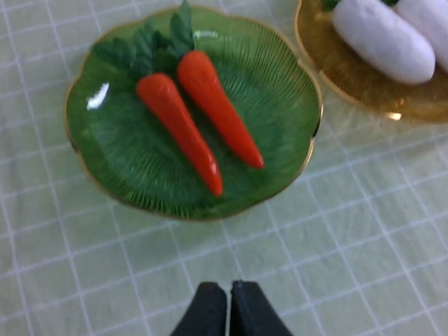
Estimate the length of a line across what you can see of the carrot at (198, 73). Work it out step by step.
Physical size ≈ 16.5 cm
Endpoints: (171, 18), (239, 158)
Apparent size = √((239 - 171)² + (158 - 18)²) = 156 px
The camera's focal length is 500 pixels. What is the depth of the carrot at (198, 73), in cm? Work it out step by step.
Distance = focal length × physical size / apparent size = 500 × 16.5 / 156 = 52.9 cm
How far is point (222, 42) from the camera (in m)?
0.54
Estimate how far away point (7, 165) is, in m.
0.50
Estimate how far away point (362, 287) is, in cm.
46.4
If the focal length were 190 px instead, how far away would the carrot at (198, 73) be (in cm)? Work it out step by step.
Distance = focal length × physical size / apparent size = 190 × 16.5 / 156 = 20.1 cm
